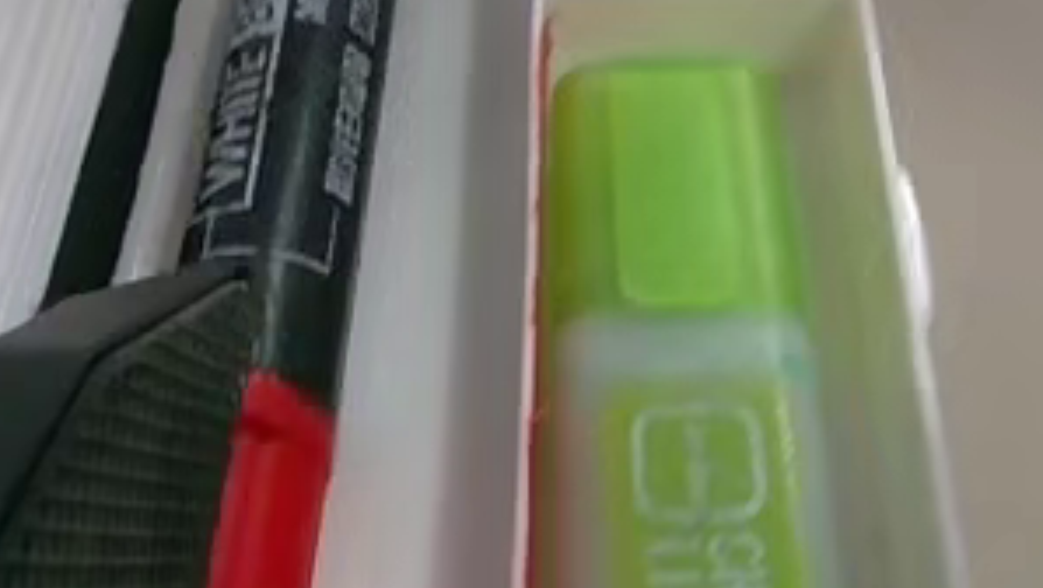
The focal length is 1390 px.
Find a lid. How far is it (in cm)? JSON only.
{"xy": [666, 166], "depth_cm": 15.6}
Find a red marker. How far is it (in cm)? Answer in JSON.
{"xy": [309, 43], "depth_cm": 16.1}
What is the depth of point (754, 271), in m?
0.15
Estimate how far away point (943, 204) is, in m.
0.17
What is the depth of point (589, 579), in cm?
13.1
